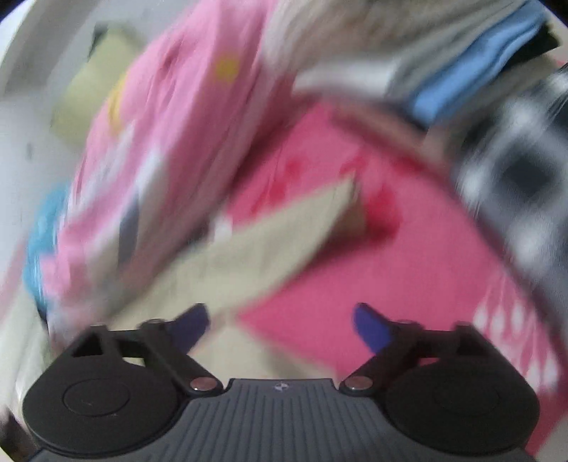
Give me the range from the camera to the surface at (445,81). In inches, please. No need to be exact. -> 5
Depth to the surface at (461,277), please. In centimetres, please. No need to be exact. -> 16
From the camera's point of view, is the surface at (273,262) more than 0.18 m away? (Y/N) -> Y
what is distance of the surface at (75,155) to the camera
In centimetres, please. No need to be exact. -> 180
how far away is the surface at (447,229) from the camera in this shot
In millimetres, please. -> 185
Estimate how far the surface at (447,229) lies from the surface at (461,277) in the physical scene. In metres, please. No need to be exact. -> 0.05
